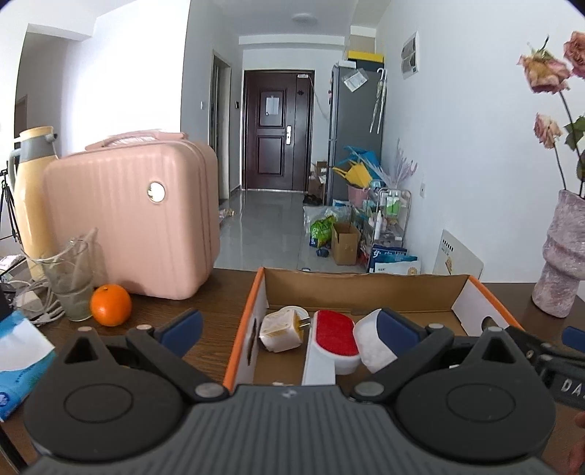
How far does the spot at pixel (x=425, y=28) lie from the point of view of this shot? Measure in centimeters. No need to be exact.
Estimated at 125 cm.

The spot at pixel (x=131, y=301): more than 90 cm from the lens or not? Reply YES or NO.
NO

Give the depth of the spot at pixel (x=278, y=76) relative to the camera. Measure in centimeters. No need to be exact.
Roughly 387 cm from the viewpoint.

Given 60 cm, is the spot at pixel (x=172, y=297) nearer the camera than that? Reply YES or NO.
YES

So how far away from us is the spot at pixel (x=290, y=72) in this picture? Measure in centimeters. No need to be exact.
The spot at pixel (x=290, y=72) sits about 383 cm away.

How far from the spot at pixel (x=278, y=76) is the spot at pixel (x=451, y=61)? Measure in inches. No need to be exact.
Just about 137 in.

